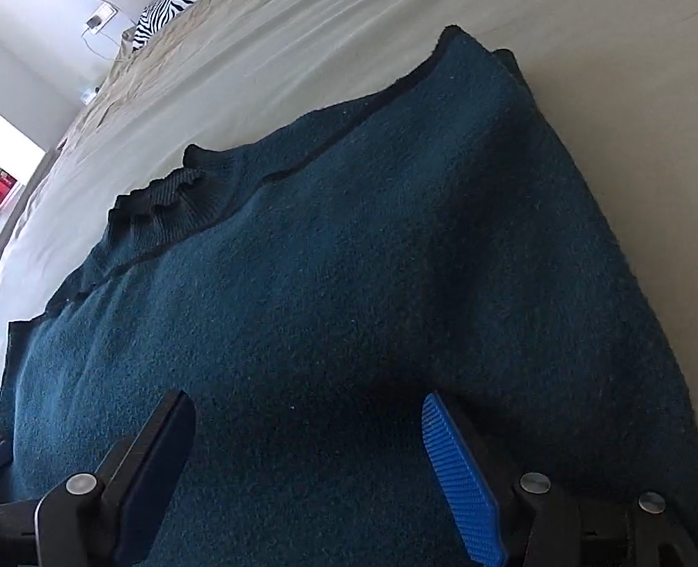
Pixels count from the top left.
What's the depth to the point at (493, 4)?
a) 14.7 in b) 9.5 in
b
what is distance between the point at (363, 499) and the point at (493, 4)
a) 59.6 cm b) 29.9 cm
b
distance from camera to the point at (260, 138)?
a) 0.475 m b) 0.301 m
b
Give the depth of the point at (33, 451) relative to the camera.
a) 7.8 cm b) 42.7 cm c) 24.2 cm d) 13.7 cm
c
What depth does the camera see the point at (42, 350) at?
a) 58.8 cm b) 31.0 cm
b
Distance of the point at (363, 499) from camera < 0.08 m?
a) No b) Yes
a
